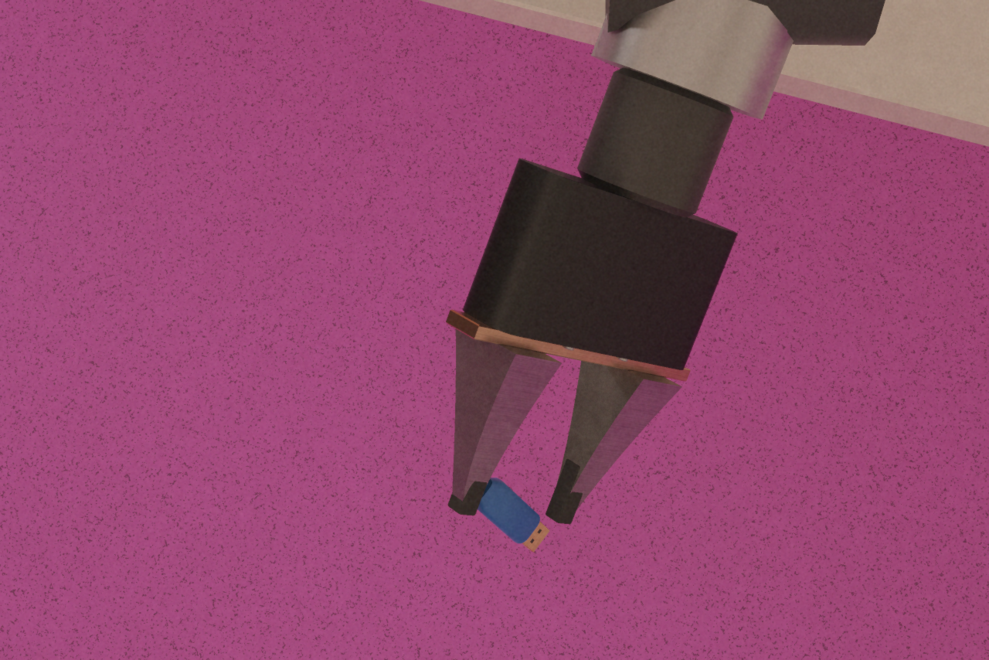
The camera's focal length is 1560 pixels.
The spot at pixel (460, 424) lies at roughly 62.9 centimetres from the camera.
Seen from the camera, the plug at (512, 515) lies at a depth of 65.4 centimetres.
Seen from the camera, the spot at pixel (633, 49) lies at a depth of 60.3 centimetres.
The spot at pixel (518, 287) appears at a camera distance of 59.8 centimetres.
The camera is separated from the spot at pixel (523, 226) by 59.7 centimetres.
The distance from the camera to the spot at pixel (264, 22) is 181.2 centimetres.
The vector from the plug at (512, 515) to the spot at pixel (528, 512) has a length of 0.9 centimetres.
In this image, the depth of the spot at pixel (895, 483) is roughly 165.4 centimetres.
